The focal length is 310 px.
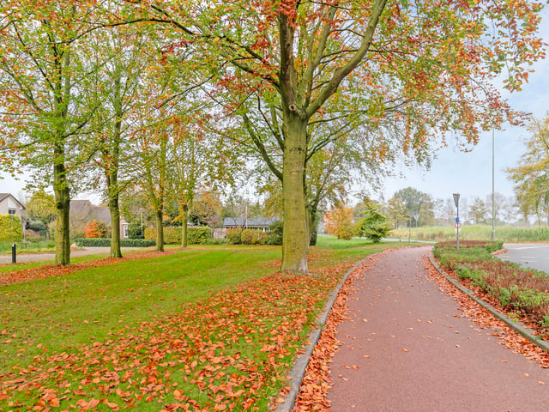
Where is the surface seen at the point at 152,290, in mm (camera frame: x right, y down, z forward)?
(-3346, 2313, 8594)

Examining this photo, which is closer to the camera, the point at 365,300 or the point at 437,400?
the point at 437,400

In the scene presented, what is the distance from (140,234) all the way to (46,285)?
102 feet

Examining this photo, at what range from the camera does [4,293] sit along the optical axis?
27.2 feet

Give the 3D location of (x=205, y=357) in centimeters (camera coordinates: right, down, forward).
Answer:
(-88, 193, 400)

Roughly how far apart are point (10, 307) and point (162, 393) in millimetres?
5905

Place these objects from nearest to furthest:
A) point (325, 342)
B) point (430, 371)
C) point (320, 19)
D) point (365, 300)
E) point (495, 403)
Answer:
point (495, 403) → point (430, 371) → point (325, 342) → point (365, 300) → point (320, 19)

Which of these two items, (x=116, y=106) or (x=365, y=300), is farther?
(x=116, y=106)

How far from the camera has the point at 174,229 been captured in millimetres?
35783

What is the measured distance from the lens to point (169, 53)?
813 centimetres

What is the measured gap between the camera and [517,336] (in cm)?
493

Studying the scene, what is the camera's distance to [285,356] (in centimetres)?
397

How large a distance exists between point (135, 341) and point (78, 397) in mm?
1592

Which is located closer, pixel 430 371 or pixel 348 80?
pixel 430 371

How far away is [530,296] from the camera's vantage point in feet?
18.7

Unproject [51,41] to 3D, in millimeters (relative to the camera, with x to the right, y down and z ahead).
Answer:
(-7857, -5777, 11040)

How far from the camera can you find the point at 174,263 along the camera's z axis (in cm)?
1420

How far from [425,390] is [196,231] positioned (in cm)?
3291

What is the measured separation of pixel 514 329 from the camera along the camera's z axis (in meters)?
5.18

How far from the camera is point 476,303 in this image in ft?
22.8

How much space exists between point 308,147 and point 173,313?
41.0ft

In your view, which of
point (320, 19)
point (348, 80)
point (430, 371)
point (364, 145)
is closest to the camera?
point (430, 371)

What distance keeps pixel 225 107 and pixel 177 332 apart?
8.33 meters
